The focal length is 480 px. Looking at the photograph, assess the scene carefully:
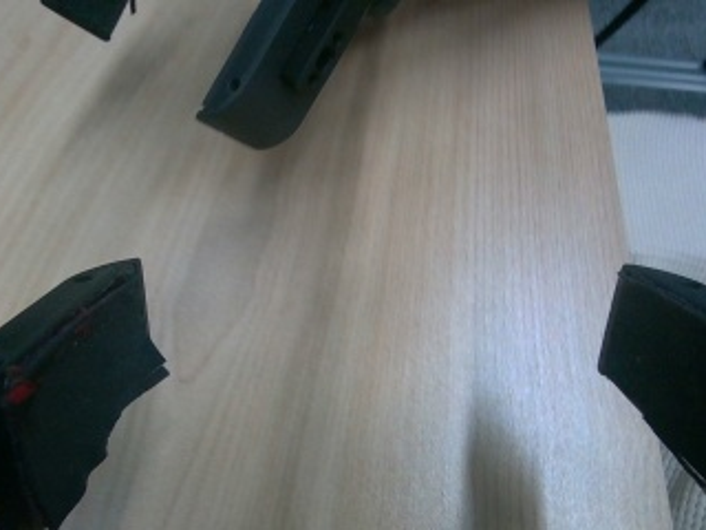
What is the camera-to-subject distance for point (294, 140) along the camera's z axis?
18.2 cm

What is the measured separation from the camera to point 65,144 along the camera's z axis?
18.4 centimetres

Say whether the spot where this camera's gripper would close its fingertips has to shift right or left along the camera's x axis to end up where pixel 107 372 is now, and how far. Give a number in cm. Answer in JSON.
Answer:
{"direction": "left", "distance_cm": 4.3}

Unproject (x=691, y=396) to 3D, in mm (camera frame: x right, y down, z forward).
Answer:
(52, 20, 76)

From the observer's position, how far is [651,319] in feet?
0.270

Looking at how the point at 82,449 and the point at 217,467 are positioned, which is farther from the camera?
the point at 217,467

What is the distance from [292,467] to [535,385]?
0.227 ft

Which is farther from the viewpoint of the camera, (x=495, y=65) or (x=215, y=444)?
(x=495, y=65)

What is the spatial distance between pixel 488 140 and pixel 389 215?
0.168ft

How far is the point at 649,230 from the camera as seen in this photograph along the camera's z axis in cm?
17.0

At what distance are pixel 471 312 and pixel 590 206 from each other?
5.9cm

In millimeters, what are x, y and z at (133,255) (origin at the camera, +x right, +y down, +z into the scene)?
(-74, -3, 157)

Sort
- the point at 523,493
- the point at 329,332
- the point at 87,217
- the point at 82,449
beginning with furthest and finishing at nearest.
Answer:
the point at 87,217 → the point at 329,332 → the point at 523,493 → the point at 82,449

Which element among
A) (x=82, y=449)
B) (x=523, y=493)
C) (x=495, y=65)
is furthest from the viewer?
(x=495, y=65)

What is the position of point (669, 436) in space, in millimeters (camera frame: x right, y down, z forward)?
(52, 28, 80)

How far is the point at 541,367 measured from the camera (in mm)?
136

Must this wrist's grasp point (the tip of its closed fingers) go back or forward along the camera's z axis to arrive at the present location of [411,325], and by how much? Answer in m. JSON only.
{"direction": "forward", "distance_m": 0.029}

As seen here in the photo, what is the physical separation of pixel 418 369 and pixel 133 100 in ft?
0.523

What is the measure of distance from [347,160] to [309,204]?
0.024 m

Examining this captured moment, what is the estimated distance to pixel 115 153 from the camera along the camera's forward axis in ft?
0.592

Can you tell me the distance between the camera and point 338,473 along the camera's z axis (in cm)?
12.2

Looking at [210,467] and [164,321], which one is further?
[164,321]

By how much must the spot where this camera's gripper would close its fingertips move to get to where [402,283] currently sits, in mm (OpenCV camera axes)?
(11, -2, 36)

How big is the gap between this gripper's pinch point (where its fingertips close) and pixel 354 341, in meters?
0.031

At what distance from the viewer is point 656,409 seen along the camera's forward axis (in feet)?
0.271

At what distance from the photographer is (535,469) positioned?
0.123 metres

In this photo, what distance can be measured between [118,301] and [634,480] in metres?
0.126
